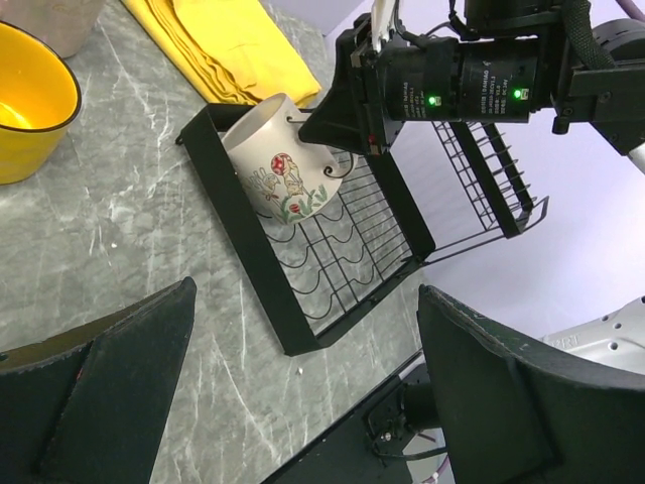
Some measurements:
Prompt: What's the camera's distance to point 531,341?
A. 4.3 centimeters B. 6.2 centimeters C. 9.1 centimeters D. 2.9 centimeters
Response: C

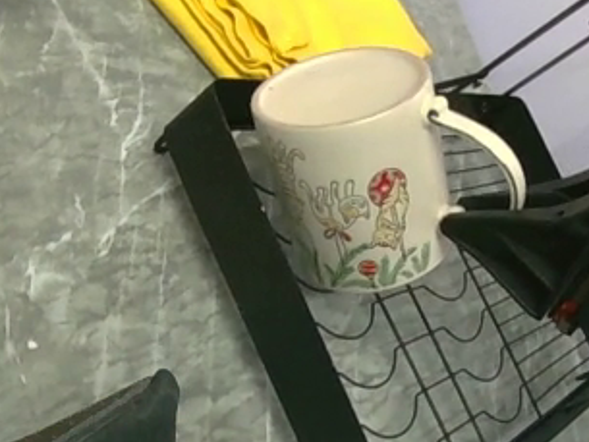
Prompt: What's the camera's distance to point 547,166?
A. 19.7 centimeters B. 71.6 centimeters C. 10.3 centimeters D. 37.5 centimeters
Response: B

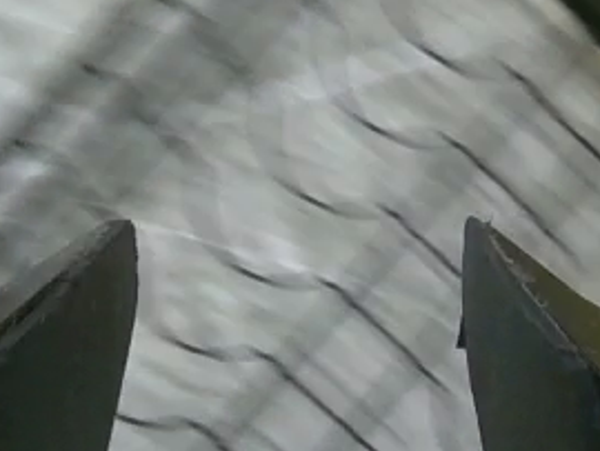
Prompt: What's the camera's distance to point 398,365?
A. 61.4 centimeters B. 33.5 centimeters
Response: B

